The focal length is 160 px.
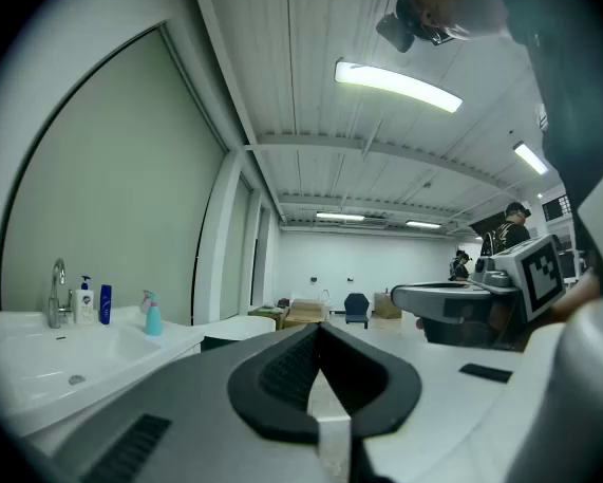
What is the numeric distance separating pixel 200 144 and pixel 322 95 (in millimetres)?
1375

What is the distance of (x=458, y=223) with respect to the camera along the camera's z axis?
3781 millimetres

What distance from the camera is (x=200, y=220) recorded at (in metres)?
1.507

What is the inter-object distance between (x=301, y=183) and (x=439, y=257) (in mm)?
5359

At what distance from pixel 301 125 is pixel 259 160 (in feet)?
2.661

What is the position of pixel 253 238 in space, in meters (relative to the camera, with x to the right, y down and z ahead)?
(-0.814, -0.054, 2.700)

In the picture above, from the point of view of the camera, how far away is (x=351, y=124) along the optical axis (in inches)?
66.49

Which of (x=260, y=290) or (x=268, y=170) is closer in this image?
(x=268, y=170)

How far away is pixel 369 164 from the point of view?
2379mm

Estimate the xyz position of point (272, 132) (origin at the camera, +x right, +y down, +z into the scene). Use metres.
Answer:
(-0.412, -1.496, 1.951)

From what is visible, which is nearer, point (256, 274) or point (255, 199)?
point (255, 199)

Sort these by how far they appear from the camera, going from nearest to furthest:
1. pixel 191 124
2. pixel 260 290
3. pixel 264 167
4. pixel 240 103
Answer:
pixel 191 124
pixel 240 103
pixel 264 167
pixel 260 290

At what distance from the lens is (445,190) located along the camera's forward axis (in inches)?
103.62

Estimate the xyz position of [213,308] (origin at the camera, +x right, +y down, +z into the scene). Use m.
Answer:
(-0.907, 0.680, 1.484)

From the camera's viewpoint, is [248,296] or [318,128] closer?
[318,128]

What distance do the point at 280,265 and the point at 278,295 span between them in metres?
0.873

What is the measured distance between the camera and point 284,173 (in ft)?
9.500

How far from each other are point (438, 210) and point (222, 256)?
16.569ft

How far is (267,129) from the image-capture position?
6.216 feet

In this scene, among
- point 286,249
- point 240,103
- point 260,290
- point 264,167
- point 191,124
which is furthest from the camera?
point 286,249

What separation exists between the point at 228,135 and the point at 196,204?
0.908 meters

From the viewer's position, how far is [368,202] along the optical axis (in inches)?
141.24

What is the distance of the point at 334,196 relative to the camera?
359.1cm
